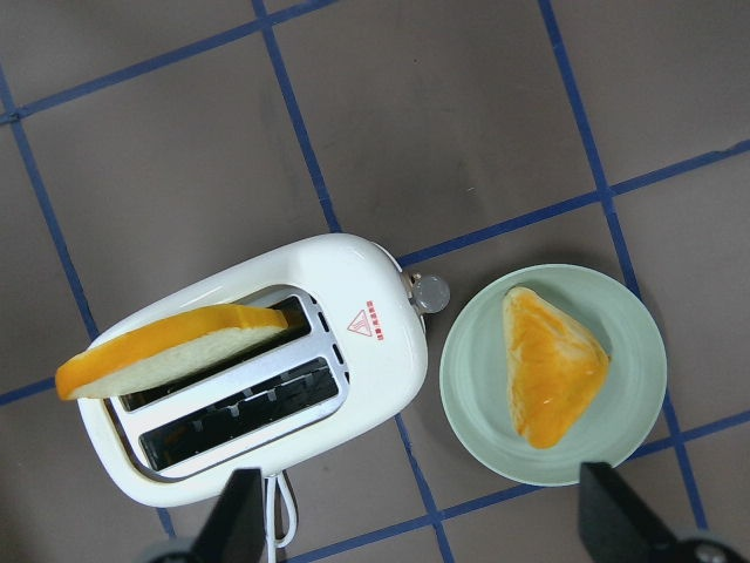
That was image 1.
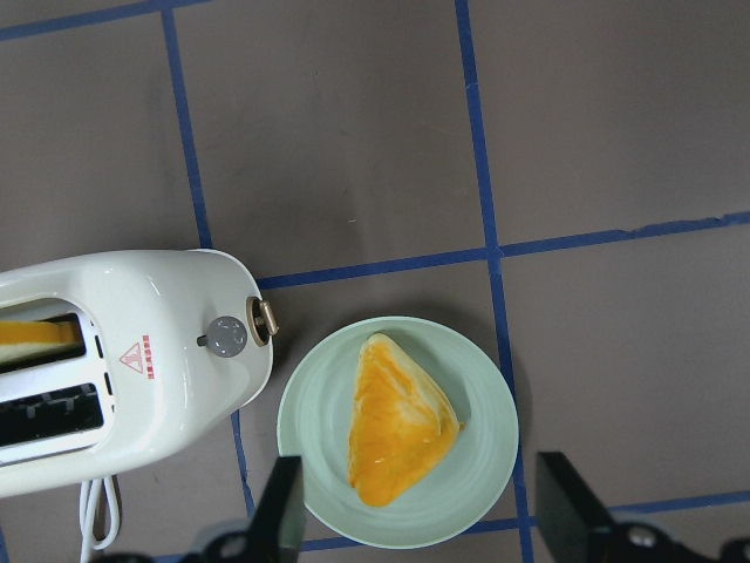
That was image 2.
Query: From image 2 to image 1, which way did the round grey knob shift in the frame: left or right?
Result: Right.
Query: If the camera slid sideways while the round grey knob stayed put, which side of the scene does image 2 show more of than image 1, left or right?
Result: Right.
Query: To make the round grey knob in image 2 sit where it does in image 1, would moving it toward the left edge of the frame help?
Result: No.
